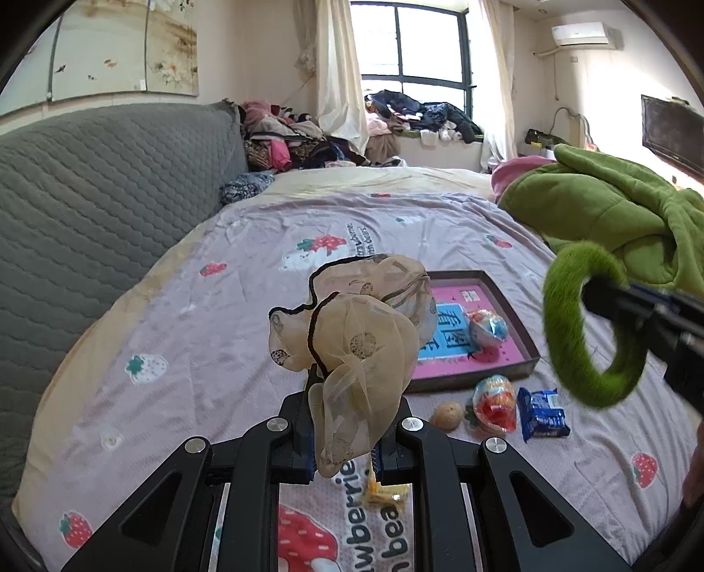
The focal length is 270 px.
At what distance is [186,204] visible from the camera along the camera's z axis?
2.893 ft

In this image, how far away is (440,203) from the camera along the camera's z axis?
81.5 cm

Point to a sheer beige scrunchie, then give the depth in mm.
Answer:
[357,326], 89 mm

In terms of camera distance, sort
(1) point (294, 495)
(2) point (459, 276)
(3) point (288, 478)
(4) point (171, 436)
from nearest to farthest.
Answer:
1. (3) point (288, 478)
2. (1) point (294, 495)
3. (4) point (171, 436)
4. (2) point (459, 276)

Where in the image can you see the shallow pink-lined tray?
(526,348)

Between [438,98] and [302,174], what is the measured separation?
8.209 feet

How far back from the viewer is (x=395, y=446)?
0.241 ft

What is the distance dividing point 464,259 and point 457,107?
3.32 m

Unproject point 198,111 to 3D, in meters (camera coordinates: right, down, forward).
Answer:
(-0.778, -0.991, 1.002)

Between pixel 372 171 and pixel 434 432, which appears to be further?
pixel 372 171

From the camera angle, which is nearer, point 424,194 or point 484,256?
point 484,256

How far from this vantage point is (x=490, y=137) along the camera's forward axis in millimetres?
2260

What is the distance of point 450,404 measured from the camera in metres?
0.26

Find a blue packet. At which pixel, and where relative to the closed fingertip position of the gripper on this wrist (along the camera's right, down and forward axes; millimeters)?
[542,412], offset (223, 92, 102)

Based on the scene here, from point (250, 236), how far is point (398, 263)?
2.145 ft

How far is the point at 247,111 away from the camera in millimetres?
1501

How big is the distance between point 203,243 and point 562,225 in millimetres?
1027

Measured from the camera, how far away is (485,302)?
1.421 feet

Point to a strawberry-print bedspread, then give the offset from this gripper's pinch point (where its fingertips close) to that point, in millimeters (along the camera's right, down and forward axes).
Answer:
(185, 282), offset (-365, -79, 404)

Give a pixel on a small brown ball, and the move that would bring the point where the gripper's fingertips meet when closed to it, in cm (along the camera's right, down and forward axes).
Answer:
(448, 415), offset (10.6, 8.4, 12.4)

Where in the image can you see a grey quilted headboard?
(110, 185)

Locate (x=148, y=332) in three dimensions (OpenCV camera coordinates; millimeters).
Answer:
(-366, 56, 400)

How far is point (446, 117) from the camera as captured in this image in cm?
225.6
